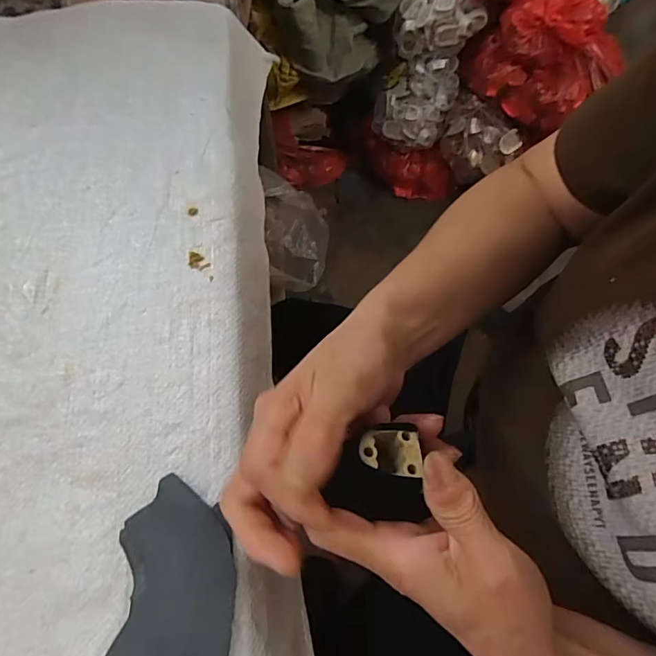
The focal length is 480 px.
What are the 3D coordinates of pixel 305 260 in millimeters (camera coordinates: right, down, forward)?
(-49, -143, 1020)

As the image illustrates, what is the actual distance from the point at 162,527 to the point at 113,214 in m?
0.274

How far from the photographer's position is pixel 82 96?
0.487 m

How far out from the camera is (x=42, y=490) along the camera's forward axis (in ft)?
1.109

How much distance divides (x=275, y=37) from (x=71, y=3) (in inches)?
20.31

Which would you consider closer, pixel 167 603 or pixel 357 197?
pixel 167 603

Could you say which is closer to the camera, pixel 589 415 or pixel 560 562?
pixel 589 415

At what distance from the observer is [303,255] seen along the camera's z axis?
40.24 inches

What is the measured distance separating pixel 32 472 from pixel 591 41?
4.152 feet

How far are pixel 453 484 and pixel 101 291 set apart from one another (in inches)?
12.94

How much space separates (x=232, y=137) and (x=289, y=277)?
1.691 ft

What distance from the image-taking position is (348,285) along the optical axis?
125.0cm

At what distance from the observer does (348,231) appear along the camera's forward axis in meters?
1.282

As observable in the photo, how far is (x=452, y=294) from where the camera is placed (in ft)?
0.945

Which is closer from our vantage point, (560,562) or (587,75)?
(560,562)

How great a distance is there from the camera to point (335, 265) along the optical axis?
125.5 cm

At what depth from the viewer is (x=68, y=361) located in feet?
1.234

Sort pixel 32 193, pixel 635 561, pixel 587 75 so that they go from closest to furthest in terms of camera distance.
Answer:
pixel 635 561 → pixel 32 193 → pixel 587 75

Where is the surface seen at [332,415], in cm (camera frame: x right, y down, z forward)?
(0.2, 3.8, 20.8)

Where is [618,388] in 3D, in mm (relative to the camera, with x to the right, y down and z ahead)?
(147, 31, 239)

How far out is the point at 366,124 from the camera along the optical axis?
1.274 metres

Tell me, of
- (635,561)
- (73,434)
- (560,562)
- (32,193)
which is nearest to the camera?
(635,561)

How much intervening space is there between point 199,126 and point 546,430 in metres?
0.401
